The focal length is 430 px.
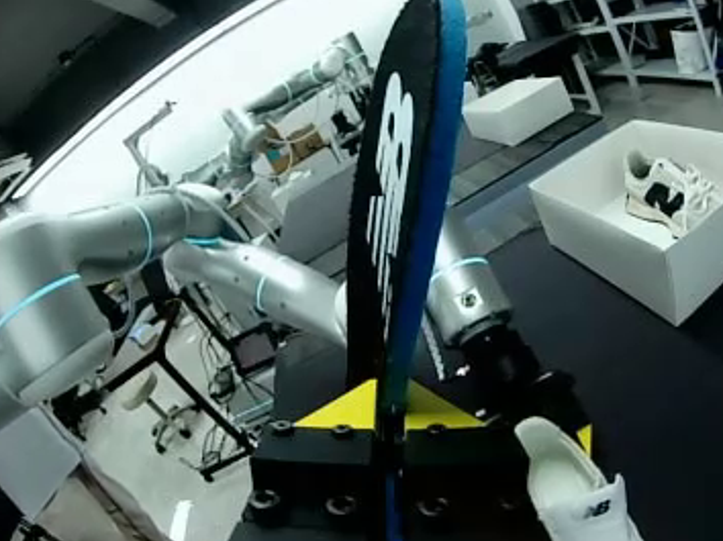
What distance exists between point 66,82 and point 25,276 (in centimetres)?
529.2

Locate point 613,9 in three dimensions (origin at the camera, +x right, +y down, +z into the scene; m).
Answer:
(2.450, -2.510, 3.078)

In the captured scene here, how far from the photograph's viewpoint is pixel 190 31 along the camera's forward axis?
3.933m

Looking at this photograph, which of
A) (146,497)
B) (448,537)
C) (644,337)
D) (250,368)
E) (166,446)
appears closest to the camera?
(448,537)

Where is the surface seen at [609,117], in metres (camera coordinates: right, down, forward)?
(2.106, -1.267, 3.038)

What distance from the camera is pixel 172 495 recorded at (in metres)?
2.017

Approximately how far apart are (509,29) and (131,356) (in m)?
4.820

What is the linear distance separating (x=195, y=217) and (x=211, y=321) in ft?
5.598

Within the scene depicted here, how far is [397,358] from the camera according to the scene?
0.302ft

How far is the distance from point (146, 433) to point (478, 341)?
10.316 ft

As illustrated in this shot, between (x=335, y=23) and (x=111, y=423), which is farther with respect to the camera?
(x=335, y=23)

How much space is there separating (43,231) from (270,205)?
408.6 cm

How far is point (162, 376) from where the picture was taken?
3.462m

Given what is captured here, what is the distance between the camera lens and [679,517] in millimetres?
292

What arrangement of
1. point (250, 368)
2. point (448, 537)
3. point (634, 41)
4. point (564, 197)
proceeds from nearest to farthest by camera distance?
point (448, 537) < point (564, 197) < point (250, 368) < point (634, 41)

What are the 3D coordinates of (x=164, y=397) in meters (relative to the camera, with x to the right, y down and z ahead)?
(-1.583, 1.042, 3.096)

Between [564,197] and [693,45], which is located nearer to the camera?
[564,197]

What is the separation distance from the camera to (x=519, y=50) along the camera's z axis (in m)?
3.348

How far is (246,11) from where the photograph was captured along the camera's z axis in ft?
12.655

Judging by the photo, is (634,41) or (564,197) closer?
(564,197)

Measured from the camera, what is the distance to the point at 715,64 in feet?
6.899

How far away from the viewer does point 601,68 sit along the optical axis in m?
3.675

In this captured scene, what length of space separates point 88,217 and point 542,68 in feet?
11.665
